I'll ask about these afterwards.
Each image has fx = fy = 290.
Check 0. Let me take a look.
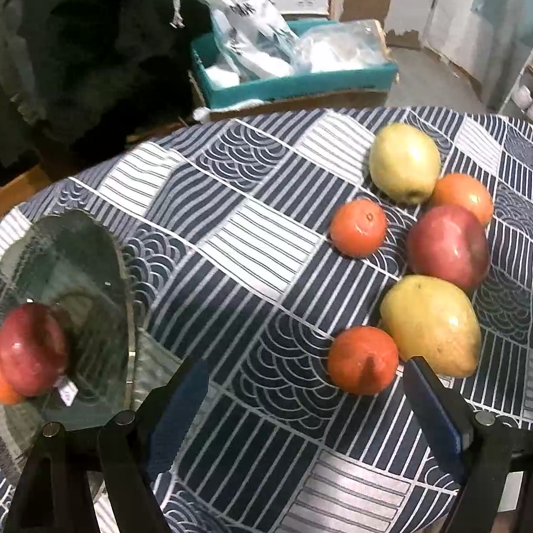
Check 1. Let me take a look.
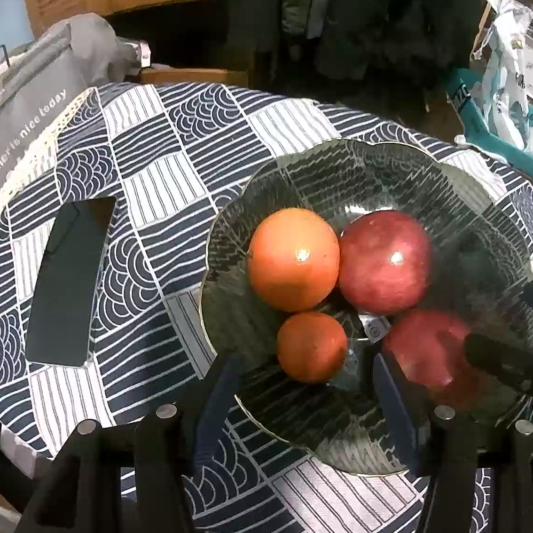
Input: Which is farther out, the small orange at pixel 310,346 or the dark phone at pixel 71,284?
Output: The dark phone
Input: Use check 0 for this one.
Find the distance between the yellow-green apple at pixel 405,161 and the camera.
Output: Roughly 22.3 cm
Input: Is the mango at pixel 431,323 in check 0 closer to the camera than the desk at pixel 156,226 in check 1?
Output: Yes
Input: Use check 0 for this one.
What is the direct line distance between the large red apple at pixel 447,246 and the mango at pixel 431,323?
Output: Roughly 6.1 cm
